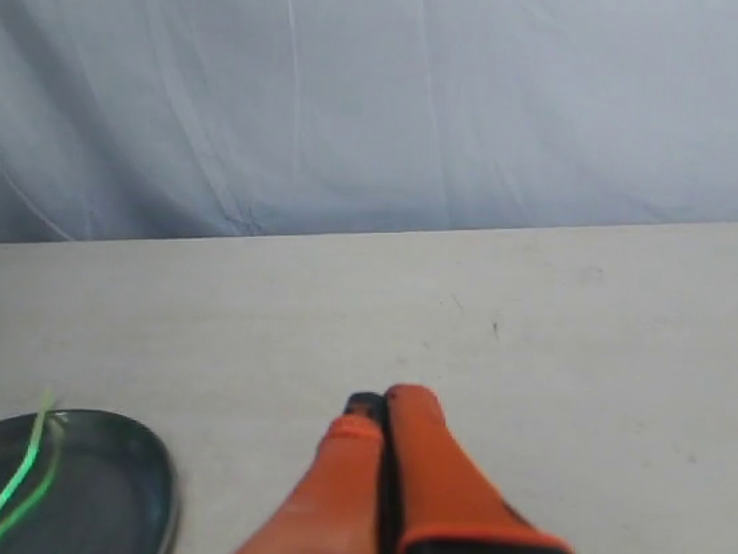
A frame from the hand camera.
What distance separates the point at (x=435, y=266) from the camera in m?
0.58
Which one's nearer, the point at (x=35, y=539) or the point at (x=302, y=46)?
point at (x=35, y=539)
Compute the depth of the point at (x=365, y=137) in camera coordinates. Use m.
0.56
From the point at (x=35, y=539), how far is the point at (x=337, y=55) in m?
0.39
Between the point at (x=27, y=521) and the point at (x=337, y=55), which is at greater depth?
point at (x=337, y=55)
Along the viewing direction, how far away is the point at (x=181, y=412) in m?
0.48
